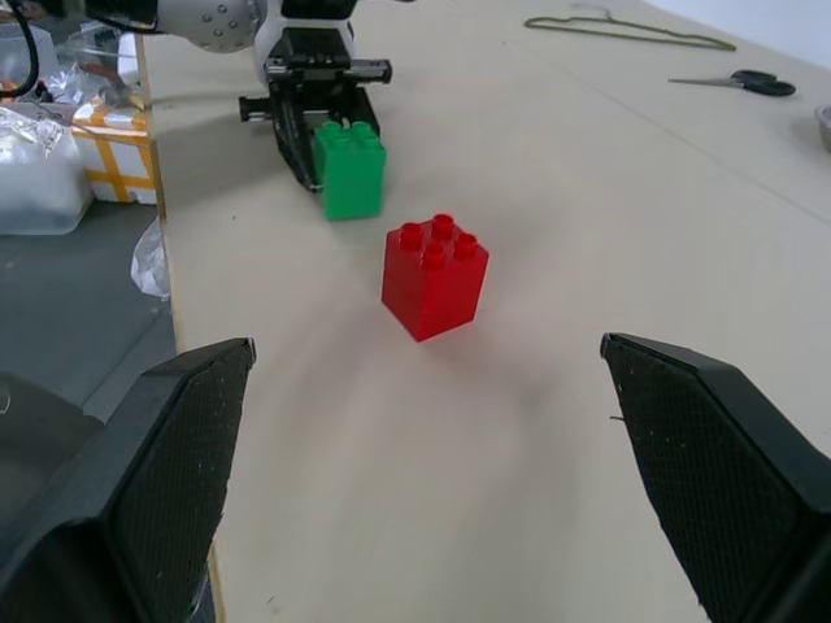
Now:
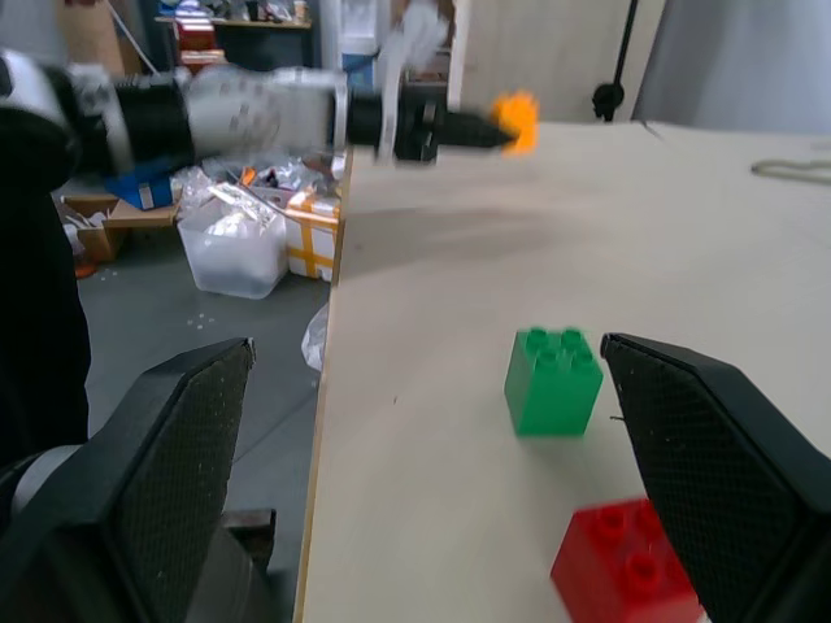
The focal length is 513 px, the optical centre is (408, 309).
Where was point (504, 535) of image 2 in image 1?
[347, 294]
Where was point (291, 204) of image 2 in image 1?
[77, 119]
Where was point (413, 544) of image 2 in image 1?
[273, 314]
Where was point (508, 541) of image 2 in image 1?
[351, 297]
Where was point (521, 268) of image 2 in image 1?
hidden
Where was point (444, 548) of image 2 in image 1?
[300, 311]
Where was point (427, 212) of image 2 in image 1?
[234, 75]
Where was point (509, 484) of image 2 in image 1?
[346, 263]
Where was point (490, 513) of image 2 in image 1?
[333, 283]
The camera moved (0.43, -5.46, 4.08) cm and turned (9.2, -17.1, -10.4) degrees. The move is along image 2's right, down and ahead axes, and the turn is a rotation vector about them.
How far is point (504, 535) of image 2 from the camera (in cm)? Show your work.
Match in image 1: (347, 294)
Lens distortion: small
With the camera's turn undone = (347, 294) rotated by (-9.2, 17.1, 10.4) degrees = (497, 380)
Parallax in y = 380 − 535 = -155 px
Pixels from centre = 380 − 309 = 71 px
Depth = (focal length × move down − pixels from centre × move ahead) / parallax = (513 × (-5.46) − 71 × 4.08) / (-155) = (-2800.98 − 289.68) / (-155) = -3090.66 / (-155) = 19.9 cm
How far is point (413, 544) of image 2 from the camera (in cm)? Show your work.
Match in image 1: (273, 314)
Lens distortion: small
With the camera's turn undone = (273, 314) rotated by (-9.2, 17.1, 10.4) degrees = (422, 386)
Parallax in y = 386 − 544 = -158 px
Pixels from centre = 386 − 309 = 77 px
Depth = (focal length × move down − pixels from centre × move ahead) / parallax = (513 × (-5.46) − 77 × 4.08) / (-158) = (-2800.98 − 314.16) / (-158) = -3115.14 / (-158) = 19.7 cm
